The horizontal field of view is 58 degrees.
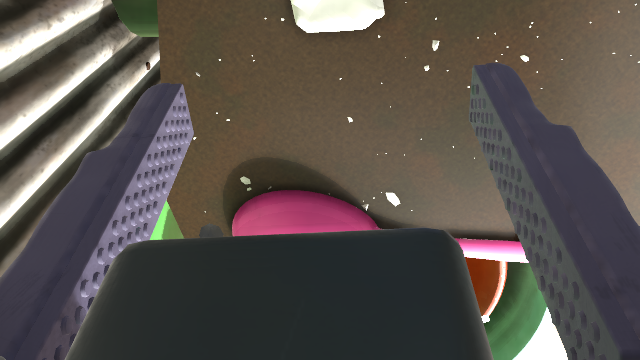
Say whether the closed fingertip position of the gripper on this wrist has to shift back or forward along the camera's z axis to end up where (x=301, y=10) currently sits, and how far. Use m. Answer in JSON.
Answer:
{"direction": "forward", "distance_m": 0.149}

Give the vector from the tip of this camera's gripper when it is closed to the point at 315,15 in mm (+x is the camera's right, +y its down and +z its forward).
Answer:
(-5, -67, 150)

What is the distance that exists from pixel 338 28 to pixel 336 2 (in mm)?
14

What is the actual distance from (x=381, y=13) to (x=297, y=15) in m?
0.046

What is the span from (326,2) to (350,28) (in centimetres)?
1.9

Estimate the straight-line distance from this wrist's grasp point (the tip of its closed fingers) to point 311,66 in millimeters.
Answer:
184

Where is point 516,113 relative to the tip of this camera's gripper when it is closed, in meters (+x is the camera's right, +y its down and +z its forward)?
(0.043, 0.008, -0.034)

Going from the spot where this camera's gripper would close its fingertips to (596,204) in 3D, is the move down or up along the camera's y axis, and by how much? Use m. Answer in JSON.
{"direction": "down", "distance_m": 0.027}

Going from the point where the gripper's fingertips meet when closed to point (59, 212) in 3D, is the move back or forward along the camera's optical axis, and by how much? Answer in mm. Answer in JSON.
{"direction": "back", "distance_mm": 54}

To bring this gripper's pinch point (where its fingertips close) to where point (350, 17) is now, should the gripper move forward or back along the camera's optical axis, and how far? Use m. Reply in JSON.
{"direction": "forward", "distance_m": 0.147}

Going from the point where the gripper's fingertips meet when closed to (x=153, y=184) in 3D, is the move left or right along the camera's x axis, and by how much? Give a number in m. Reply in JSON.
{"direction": "left", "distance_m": 0.041}

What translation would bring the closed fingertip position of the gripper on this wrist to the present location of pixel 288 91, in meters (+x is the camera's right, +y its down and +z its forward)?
(-0.021, -0.031, 0.187)

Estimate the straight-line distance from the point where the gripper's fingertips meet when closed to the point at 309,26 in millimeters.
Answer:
164

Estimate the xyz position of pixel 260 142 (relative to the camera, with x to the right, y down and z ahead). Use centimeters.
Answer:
(-3.8, -2.4, 37.1)

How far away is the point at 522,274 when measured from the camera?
81.0 centimetres

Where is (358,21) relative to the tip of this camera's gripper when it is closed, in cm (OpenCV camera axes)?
(1.9, -6.3, 14.7)

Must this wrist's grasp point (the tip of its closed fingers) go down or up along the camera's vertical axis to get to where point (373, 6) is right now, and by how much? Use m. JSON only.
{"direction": "up", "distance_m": 0.070}

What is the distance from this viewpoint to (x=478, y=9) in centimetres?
32.5

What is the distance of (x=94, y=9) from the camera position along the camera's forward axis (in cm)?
79.5

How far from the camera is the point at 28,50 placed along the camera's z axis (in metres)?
0.637
